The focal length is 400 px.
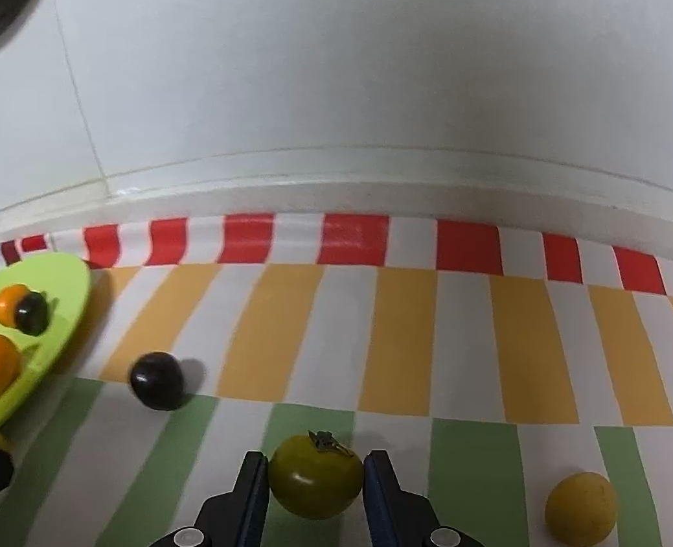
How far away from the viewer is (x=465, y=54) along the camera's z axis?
0.213 meters

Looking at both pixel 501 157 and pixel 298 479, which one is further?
pixel 501 157

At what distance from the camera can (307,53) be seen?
0.226 metres

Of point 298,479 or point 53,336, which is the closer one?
point 298,479

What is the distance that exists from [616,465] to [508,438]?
0.179 feet

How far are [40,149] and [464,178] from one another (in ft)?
1.139

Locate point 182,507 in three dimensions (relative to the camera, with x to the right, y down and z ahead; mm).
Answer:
(-61, 89, 128)

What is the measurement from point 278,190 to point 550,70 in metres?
0.201

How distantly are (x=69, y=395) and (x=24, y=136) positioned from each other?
254 mm

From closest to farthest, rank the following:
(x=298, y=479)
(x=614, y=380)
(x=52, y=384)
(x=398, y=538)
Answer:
1. (x=398, y=538)
2. (x=298, y=479)
3. (x=614, y=380)
4. (x=52, y=384)

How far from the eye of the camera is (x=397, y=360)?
18.6 centimetres

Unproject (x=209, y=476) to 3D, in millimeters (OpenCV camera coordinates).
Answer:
(-51, 80, 140)

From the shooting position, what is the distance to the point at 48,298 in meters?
0.245

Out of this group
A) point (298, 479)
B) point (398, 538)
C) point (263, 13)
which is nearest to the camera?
point (398, 538)

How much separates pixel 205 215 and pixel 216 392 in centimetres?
15.2

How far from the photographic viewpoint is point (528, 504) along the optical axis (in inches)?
4.72

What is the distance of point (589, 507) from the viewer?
0.097m

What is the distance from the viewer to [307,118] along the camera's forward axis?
25.3 cm

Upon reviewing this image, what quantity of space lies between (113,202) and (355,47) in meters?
0.219

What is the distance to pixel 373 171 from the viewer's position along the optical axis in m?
0.263

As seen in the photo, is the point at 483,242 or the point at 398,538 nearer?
the point at 398,538

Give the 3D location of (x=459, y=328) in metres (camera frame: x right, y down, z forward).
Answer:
(0.065, 0.027, 0.201)

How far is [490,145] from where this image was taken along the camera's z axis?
0.245m
